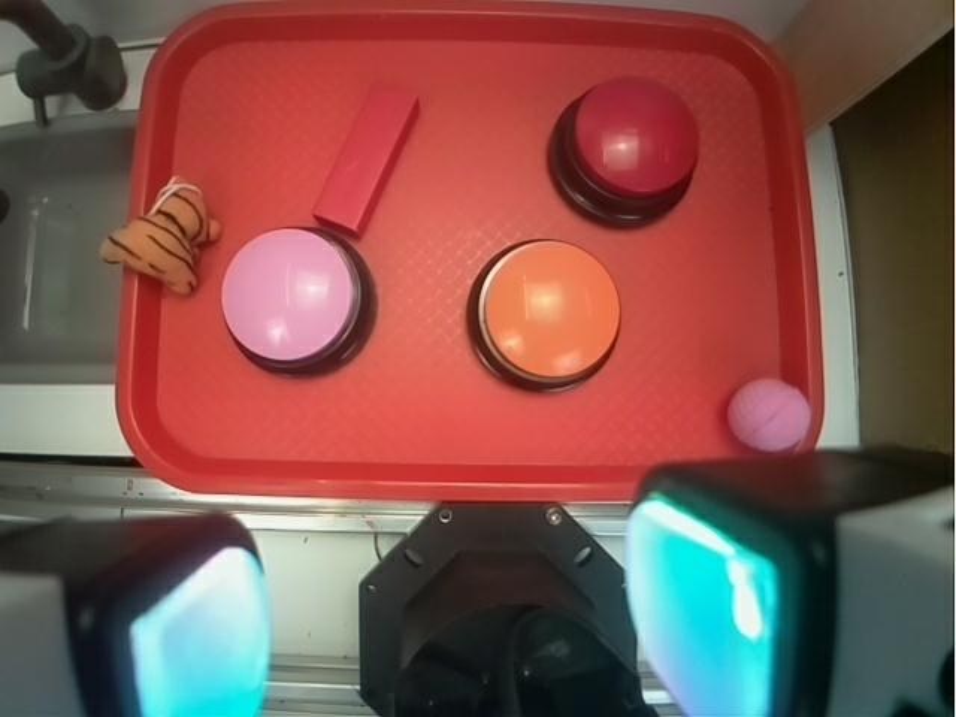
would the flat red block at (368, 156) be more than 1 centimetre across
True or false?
true
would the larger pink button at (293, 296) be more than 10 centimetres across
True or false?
false
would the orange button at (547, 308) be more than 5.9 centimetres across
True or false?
true
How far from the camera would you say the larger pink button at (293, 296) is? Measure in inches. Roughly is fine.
10 inches
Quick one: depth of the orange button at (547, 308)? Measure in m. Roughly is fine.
0.25 metres
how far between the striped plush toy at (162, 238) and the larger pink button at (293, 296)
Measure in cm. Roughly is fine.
8 centimetres
